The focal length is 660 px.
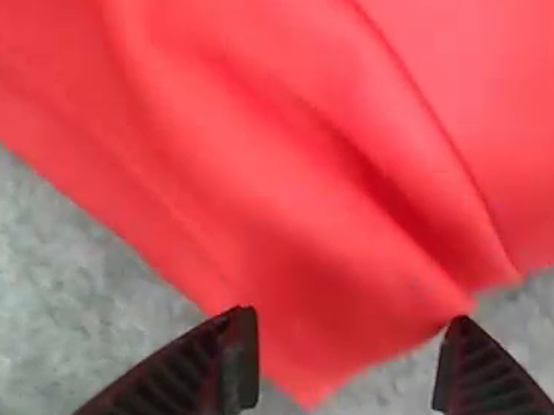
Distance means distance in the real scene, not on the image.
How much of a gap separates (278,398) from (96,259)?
0.05 m

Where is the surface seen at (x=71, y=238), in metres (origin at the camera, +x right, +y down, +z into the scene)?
(-0.045, 0.007, 0.150)

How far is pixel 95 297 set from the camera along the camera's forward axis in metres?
0.15

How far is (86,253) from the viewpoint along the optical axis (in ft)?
0.49

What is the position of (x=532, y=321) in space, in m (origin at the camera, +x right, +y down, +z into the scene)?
(0.057, 0.025, 0.146)

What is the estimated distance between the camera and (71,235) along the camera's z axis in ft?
0.49

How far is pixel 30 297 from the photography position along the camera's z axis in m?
0.16

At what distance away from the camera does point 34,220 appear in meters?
0.15

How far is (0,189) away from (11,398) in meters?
0.06

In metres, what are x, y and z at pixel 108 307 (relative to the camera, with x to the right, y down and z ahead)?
(-0.039, 0.023, 0.156)

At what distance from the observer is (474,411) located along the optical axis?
0.322 feet

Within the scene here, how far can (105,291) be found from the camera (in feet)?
0.51

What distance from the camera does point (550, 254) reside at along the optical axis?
13.9cm

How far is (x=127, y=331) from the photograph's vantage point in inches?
6.21
